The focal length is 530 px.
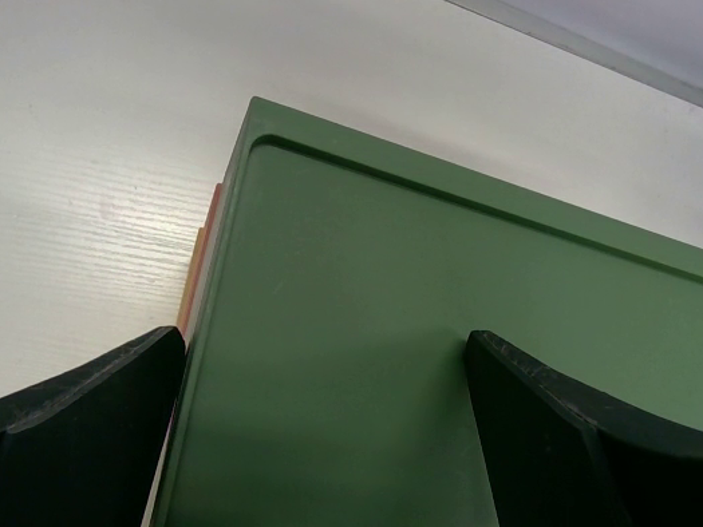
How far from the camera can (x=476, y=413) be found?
140 mm

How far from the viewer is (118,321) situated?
1.042 feet

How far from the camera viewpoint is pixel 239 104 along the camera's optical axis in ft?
1.219

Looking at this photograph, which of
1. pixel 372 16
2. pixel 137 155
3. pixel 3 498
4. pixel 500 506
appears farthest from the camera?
pixel 372 16

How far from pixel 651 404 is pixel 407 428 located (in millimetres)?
86

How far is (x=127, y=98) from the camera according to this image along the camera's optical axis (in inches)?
13.59

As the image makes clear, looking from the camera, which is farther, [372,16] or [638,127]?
[638,127]

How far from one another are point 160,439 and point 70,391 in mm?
42

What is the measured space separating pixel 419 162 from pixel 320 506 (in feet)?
0.317

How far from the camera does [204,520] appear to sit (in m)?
0.120

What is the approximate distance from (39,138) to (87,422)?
290 mm

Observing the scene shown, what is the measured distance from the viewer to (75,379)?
101 millimetres

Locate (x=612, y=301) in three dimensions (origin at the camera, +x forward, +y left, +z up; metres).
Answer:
(0.167, -0.083, -0.012)

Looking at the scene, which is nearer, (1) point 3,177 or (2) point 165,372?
(2) point 165,372

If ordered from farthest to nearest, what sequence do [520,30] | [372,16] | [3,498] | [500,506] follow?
1. [520,30]
2. [372,16]
3. [500,506]
4. [3,498]

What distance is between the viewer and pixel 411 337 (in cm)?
14.4

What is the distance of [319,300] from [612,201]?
0.426m

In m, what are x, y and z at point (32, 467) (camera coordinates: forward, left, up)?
(0.077, 0.049, -0.031)

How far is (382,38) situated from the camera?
1.395 feet

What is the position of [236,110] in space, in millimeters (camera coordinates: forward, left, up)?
(370, 81, 108)

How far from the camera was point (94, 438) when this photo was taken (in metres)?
0.096

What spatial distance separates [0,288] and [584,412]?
324mm

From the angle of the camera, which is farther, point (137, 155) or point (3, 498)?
point (137, 155)
